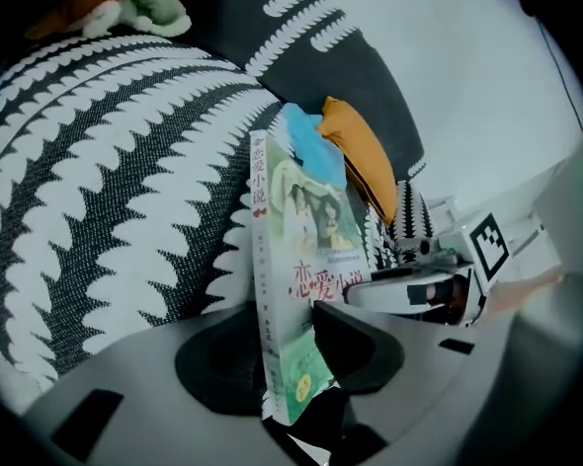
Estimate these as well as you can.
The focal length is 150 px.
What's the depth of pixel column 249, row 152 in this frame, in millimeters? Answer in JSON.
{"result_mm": 131}
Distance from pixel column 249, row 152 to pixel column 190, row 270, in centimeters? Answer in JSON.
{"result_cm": 11.6}
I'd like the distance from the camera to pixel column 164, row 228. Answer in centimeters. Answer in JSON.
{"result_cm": 6.9}
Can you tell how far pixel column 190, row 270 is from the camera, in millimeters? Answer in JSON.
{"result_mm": 72}
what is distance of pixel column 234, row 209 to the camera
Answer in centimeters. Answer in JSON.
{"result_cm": 10.3}
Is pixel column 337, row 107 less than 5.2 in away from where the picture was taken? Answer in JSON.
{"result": false}
